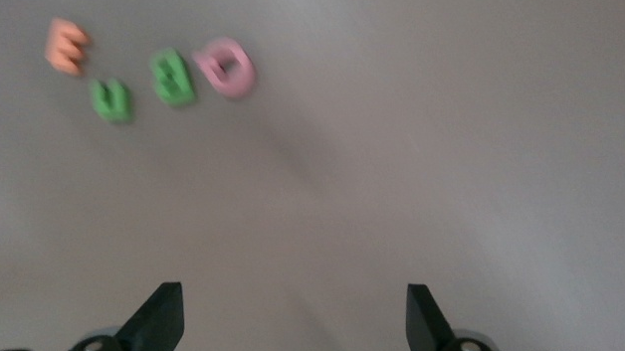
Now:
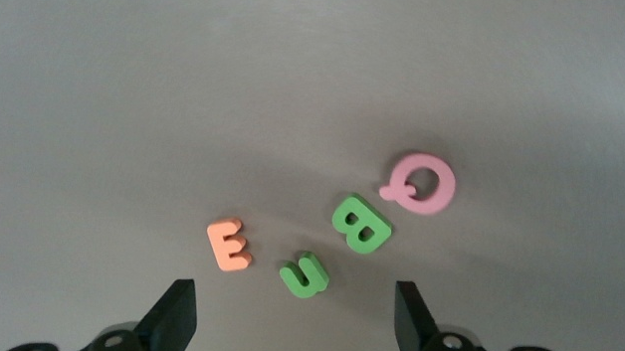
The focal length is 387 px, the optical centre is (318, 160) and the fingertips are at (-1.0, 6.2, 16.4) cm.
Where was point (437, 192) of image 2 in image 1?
[236, 79]
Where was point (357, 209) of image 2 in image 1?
[174, 61]
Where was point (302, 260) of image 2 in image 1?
[116, 86]
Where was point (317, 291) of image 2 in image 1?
[116, 119]
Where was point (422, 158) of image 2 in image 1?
[231, 42]
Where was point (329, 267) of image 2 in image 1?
[134, 103]
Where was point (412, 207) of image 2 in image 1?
[214, 82]
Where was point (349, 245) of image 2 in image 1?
[156, 90]
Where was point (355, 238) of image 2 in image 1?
[163, 86]
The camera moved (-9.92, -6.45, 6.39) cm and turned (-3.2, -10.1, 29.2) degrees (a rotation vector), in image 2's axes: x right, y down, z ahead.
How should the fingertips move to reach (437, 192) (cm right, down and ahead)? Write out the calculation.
Match in image 1: (236, 79)
Lens distortion: small
Without the rotation = (236, 79) rotated by (3.2, 10.1, -29.2) degrees = (268, 93)
Parallax in x = 268 - 437 = -169 px
Pixels from centre = 268 - 318 = -50 px
Depth = (focal length * move right - pixels from centre * move ahead) / parallax = (387 * (-9.92) - (-50) * 6.39) / (-169) = (-3839.04 - (-319.5)) / (-169) = -3519.54 / (-169) = 20.8 cm
Right of the camera = (x - centre x) * depth / focal length = (437 - 318) * 20.8 / 387 = 6.4 cm
Down from the camera = (y - centre y) * depth / focal length = (192 - 160) * 20.8 / 387 = 1.7 cm
Offset = (right, down, depth) - fingertips = (6.4, 1.7, 20.8) - (-1.0, 6.2, 16.4) = (7.4, -4.5, 4.4) cm
Is that point where the fingertips would close? no
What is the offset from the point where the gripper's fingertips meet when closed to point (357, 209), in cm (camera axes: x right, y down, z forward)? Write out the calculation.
Match in image 1: (174, 61)
Lens distortion: small
Without the rotation = (174, 61) rotated by (3.2, 10.1, -29.2) degrees = (211, 108)
Parallax in x = 211 - 357 = -146 px
Pixels from centre = 211 - 318 = -107 px
Depth = (focal length * move right - pixels from centre * move ahead) / parallax = (387 * (-9.92) - (-107) * 6.39) / (-146) = (-3839.04 - (-683.73)) / (-146) = -3155.31 / (-146) = 21.6 cm
Right of the camera = (x - centre x) * depth / focal length = (357 - 318) * 21.6 / 387 = 2.2 cm
Down from the camera = (y - centre y) * depth / focal length = (209 - 160) * 21.6 / 387 = 2.7 cm
Offset = (right, down, depth) - fingertips = (2.2, 2.7, 21.6) - (-1.0, 6.2, 16.4) = (3.2, -3.5, 5.2) cm
Is that point where the fingertips would close? no
